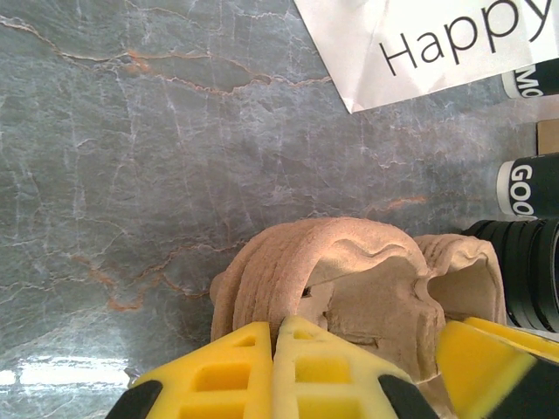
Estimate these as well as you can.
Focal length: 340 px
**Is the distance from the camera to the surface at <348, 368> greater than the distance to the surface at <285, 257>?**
no

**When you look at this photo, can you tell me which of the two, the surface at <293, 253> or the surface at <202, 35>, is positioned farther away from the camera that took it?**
the surface at <202, 35>

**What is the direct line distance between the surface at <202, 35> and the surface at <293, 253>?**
117 mm

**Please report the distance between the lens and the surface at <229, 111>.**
170 mm

